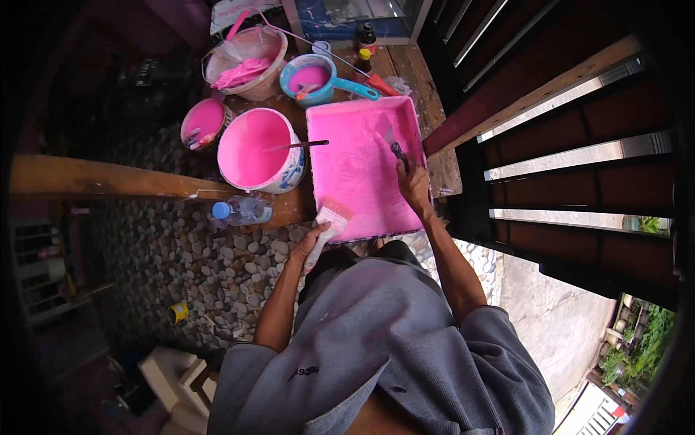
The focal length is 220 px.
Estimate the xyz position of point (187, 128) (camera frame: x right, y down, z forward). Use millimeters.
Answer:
(-444, -258, 455)

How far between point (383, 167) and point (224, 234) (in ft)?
1.665

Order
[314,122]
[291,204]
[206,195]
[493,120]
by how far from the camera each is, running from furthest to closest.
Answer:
[291,204] → [314,122] → [206,195] → [493,120]

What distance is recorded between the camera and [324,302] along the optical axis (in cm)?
35.1

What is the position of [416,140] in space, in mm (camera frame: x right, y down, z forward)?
(171, -207, 519)

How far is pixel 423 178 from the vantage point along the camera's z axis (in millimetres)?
444

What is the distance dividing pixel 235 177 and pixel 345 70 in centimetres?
45.8

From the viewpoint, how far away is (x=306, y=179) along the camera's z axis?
0.574 metres

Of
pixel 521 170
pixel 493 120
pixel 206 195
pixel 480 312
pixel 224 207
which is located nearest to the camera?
pixel 493 120

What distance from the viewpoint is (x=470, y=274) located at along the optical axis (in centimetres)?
35.9

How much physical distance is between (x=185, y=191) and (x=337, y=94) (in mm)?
482

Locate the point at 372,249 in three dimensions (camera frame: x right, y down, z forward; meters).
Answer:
(0.140, 0.162, 1.317)

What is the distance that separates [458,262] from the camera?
370mm

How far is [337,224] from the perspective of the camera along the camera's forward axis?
1.711 ft

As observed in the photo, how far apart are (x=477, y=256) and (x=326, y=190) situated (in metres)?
1.363

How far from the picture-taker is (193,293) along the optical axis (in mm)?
1391

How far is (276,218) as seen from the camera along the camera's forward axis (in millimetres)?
608

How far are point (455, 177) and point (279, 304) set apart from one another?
0.574 meters

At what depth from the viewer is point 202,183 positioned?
41.8 cm

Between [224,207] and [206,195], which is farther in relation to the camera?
[206,195]

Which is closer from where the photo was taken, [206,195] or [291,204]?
[206,195]

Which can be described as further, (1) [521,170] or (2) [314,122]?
(1) [521,170]

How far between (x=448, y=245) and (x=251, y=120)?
0.516 m
